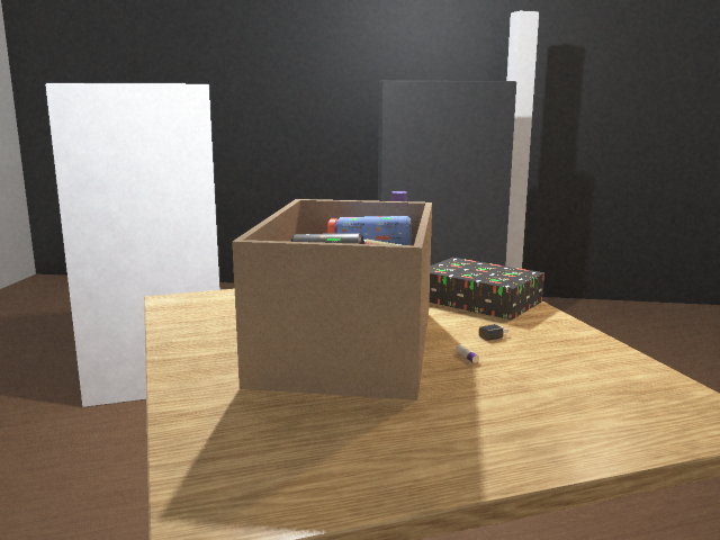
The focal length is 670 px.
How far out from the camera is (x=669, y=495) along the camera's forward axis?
2.018 metres

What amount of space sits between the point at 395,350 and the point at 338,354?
0.267ft

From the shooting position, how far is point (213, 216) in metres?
2.539

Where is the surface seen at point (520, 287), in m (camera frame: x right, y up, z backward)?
(0.306, -0.033, -1.276)

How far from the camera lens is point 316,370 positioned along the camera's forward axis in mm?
949

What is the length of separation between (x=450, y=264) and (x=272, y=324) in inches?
23.00

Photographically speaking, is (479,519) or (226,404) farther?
(226,404)

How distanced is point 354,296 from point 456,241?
208.8 centimetres

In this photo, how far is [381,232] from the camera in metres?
1.163

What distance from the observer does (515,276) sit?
4.390 feet

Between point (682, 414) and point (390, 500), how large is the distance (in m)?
0.447

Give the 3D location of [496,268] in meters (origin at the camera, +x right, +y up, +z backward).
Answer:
(0.286, 0.004, -1.397)

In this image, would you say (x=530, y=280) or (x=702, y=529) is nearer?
(x=530, y=280)

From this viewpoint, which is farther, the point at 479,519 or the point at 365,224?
the point at 365,224

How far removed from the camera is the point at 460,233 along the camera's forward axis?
2.947m

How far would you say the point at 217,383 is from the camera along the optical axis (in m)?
0.993

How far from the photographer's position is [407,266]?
0.891 metres
